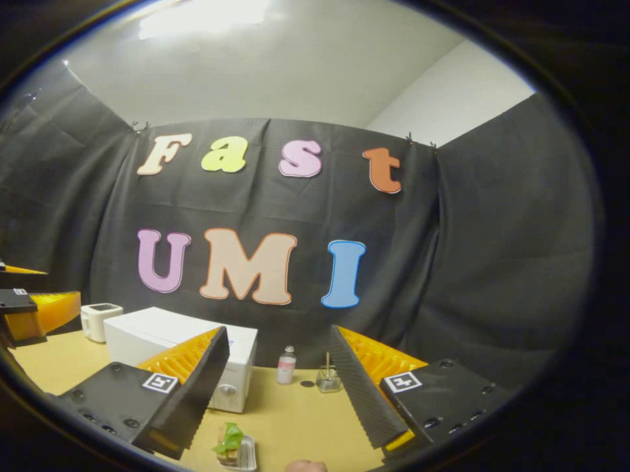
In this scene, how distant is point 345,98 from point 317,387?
8.022 ft

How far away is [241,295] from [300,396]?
48.2cm

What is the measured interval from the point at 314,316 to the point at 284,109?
7.050ft

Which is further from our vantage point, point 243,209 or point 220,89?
point 220,89

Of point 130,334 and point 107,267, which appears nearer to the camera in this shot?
point 130,334

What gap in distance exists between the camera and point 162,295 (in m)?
0.65

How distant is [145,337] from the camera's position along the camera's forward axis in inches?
12.43

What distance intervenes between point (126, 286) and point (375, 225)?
1145 millimetres

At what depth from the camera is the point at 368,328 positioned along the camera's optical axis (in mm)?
766

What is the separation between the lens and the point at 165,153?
772 millimetres

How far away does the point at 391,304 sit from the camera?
2.645ft

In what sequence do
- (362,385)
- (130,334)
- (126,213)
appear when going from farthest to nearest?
(126,213) → (130,334) → (362,385)

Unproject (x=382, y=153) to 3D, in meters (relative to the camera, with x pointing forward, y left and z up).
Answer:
(0.930, -0.350, 0.461)

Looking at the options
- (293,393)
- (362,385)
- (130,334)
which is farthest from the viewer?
(293,393)

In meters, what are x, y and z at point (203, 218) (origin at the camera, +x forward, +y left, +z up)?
(0.749, 0.443, 0.082)

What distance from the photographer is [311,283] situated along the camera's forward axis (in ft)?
2.51

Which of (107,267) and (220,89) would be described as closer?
(107,267)

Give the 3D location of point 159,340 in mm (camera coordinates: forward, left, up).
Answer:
(331, 354, -284)

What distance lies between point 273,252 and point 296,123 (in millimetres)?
746

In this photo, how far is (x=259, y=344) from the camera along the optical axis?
689 millimetres

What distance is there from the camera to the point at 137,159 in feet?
2.40

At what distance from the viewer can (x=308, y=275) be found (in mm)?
768

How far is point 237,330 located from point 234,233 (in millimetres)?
406
